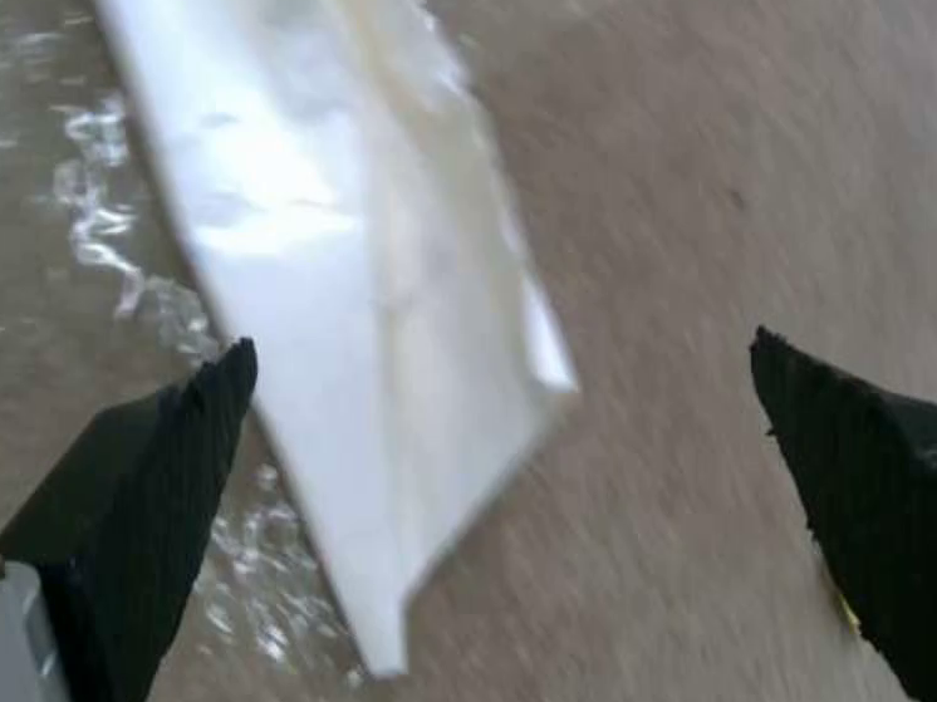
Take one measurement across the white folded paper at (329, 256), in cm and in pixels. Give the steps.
Real span ~ 11.9 cm
Edge pixels: (207, 300), (511, 192)
Apparent span = sqrt((511 - 207)**2 + (300 - 192)**2) = 323 px
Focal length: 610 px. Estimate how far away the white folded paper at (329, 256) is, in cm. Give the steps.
Depth = focal length * real span / apparent span = 610 * 11.9 / 323 = 22.5 cm
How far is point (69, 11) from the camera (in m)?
0.177
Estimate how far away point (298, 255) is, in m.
0.206
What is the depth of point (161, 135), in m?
0.188
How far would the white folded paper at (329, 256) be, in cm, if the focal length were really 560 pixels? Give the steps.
Depth = focal length * real span / apparent span = 560 * 11.9 / 323 = 20.6 cm
